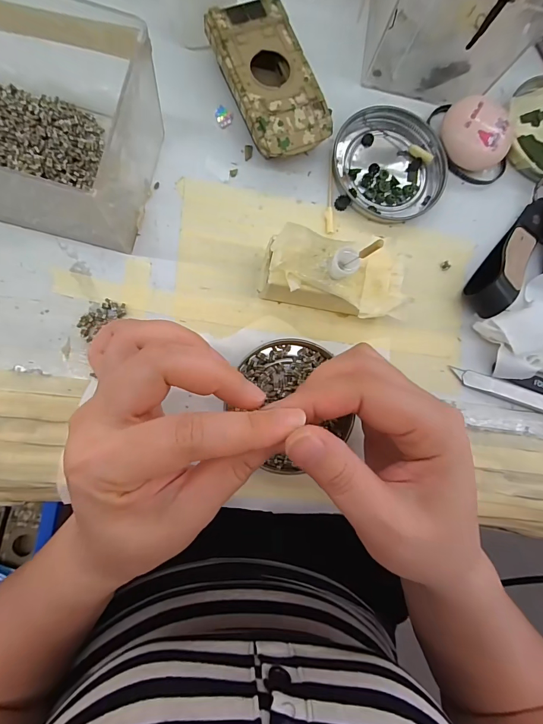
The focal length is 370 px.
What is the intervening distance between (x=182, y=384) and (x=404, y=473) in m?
0.101

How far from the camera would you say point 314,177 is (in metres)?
0.248

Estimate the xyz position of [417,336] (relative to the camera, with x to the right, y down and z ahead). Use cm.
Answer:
(9.9, -1.7, 24.7)

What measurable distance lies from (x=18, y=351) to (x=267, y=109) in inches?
8.15

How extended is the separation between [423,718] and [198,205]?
31.3cm

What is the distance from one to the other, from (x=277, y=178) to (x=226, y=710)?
0.300m

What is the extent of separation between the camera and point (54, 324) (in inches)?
8.55

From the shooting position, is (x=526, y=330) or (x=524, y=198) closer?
(x=526, y=330)

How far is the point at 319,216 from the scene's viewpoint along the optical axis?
9.64 inches

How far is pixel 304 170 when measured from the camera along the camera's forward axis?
0.247 m

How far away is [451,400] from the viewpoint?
0.245 metres

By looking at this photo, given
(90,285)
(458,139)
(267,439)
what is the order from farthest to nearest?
(458,139), (90,285), (267,439)

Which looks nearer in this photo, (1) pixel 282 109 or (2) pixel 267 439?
(2) pixel 267 439

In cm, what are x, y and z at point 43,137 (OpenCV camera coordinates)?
(-13.5, -13.3, 21.7)

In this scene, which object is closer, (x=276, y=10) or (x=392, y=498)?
(x=392, y=498)

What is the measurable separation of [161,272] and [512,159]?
0.262 m

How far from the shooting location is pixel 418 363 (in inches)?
9.60

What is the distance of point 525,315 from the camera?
0.783ft

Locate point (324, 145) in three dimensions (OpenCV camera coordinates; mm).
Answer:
(36, -147, 249)

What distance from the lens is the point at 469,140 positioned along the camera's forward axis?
243 millimetres

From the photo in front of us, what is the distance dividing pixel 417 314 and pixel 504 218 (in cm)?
10.1

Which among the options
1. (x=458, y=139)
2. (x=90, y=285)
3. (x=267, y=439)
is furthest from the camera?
(x=458, y=139)

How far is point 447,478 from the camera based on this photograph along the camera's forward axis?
150 mm
